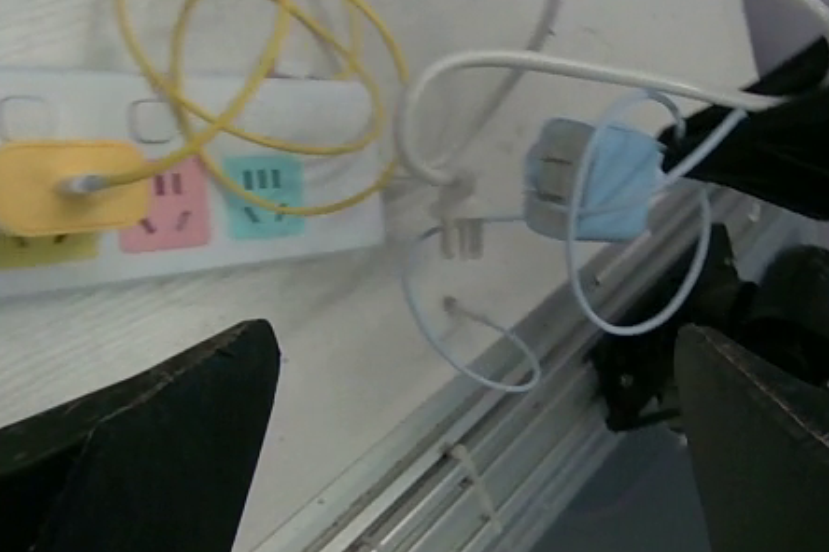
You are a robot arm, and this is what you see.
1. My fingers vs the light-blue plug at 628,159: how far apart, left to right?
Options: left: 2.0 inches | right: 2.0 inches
right: 2.0 inches
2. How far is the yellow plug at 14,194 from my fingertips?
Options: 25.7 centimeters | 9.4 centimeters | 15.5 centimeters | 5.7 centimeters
15.5 centimeters
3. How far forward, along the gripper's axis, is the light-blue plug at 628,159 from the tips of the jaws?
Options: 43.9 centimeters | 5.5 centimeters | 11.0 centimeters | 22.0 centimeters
11.0 centimeters
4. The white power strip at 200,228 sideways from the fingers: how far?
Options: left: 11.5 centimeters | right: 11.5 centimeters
left: 11.5 centimeters
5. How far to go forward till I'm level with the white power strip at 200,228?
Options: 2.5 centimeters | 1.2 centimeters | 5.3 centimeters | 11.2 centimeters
11.2 centimeters
